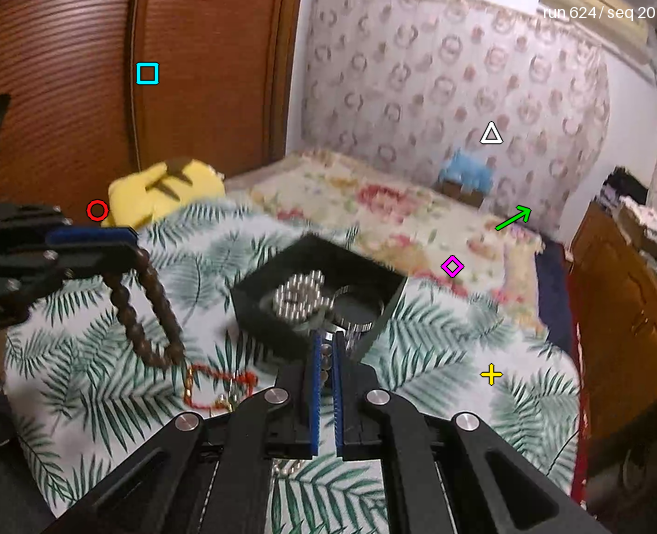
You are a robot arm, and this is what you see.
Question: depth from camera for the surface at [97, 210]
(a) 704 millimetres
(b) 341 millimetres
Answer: a

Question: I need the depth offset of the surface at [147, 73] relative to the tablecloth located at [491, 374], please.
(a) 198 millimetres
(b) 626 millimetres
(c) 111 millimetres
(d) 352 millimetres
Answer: d

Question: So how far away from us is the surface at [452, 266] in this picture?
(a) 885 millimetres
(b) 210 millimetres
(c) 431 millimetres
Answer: a

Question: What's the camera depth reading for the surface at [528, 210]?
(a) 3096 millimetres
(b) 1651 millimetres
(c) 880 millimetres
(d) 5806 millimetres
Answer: b

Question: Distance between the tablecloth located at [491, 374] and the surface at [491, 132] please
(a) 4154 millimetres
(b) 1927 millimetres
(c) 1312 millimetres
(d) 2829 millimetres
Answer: b

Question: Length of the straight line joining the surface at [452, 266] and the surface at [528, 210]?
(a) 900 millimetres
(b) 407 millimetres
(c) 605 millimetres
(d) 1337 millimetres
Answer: d

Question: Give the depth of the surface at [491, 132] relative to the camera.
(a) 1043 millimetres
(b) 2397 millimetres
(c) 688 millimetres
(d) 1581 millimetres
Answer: d

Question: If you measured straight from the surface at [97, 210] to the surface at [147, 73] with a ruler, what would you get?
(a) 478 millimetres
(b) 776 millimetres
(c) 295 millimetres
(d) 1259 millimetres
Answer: a

